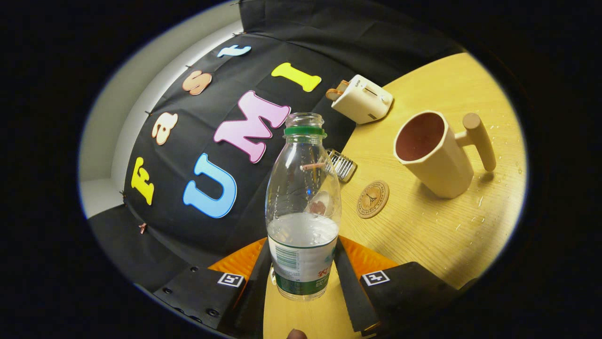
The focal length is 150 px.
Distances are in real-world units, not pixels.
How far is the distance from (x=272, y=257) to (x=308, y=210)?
0.208ft

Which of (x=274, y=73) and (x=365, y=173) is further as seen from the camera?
(x=274, y=73)

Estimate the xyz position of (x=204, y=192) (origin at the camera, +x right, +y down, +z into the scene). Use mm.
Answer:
(-511, 95, 649)

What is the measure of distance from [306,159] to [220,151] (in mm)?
700

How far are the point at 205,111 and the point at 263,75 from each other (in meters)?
0.398

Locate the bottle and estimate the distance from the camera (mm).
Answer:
(303, 207), 102 mm

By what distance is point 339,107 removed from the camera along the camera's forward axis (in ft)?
1.638

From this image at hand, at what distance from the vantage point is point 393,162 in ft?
1.022

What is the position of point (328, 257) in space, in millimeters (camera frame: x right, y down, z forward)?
(18, 77, 108)

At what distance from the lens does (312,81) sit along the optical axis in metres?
0.718

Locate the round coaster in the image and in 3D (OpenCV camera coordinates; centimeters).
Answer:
(372,199), at (14.3, 5.8, 30.7)

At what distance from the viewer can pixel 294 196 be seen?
0.102 m

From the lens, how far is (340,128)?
732 millimetres

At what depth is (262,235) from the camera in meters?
0.699

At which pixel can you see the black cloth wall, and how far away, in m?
(188,117), 0.620 m

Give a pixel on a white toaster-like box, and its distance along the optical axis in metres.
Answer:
(362, 99), 0.399 metres

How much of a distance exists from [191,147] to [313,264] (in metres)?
0.844

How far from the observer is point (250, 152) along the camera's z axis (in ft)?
2.221

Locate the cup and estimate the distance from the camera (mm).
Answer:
(435,153), 103 mm

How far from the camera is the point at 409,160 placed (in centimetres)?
15.1

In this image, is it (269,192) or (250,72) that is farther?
(250,72)

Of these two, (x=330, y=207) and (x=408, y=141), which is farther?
(x=408, y=141)

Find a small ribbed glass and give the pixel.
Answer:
[343, 165]
